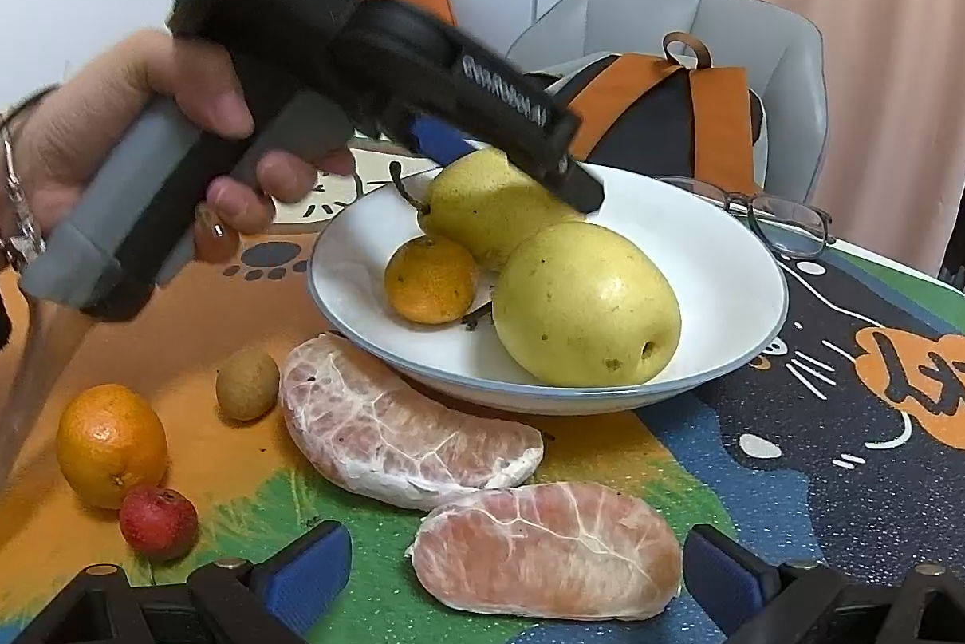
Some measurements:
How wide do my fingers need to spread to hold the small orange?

4.0 cm

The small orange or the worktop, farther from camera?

the small orange

